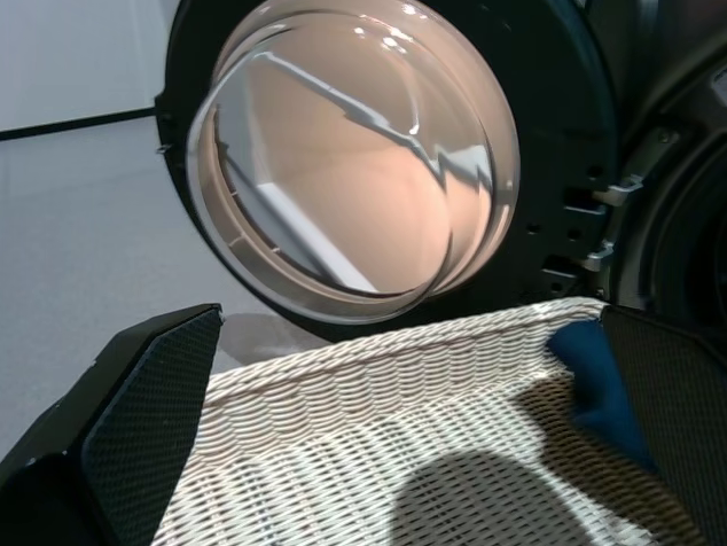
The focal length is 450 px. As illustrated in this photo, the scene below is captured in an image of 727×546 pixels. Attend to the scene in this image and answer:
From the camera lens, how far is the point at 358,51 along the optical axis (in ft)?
1.04

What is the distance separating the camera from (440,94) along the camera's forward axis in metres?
0.32

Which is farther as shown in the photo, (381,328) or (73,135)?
(73,135)

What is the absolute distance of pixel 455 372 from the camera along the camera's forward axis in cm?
35.7

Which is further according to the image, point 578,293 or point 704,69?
point 578,293

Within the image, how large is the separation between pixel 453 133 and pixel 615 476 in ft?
0.91

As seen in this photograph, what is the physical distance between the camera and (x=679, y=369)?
8.3 cm

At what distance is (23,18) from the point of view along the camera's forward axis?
4.435 feet

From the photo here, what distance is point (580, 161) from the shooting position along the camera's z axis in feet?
1.08

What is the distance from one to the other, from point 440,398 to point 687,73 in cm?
28.7

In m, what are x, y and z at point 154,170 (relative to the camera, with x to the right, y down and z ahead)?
(-0.617, -0.303, 1.319)

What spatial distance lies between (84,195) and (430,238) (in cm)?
116.3

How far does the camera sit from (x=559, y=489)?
311mm

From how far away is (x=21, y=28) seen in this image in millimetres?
1363

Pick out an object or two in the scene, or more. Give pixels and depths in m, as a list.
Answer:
- open porthole door (352,169): 0.363 m

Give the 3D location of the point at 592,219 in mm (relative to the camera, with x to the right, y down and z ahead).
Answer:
(180, -42, 353)

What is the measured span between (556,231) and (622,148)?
7.7 centimetres

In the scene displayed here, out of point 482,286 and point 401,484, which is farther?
point 482,286
